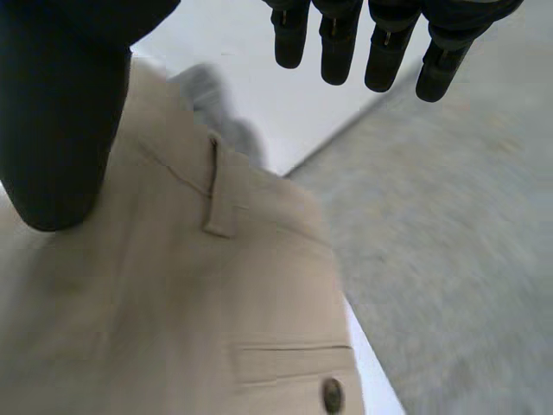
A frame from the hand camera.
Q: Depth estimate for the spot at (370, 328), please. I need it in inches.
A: Maybe 24.8 in.
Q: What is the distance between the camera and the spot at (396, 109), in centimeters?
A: 82.4 cm or so.
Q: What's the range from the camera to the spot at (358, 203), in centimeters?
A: 77.2 cm from the camera.
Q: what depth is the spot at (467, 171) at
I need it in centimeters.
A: Maybe 64.9 cm.
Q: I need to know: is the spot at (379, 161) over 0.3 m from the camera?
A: yes
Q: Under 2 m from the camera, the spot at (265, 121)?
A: yes
